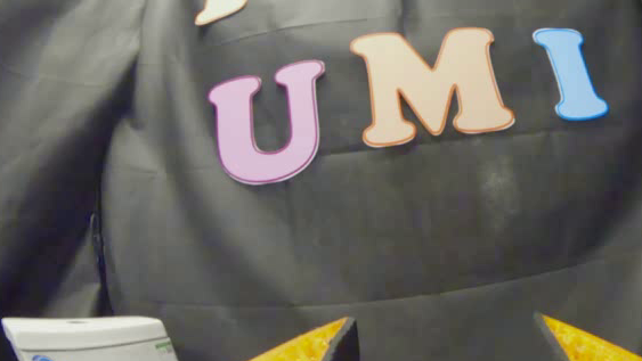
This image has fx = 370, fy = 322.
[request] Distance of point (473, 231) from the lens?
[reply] 68.8 cm, roughly.
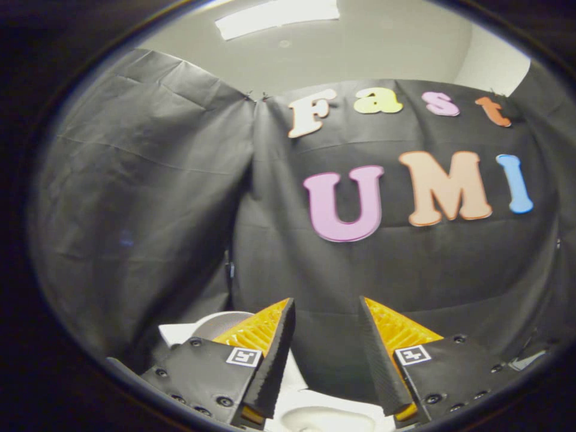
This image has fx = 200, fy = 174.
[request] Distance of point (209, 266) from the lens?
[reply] 72.4 cm, roughly.
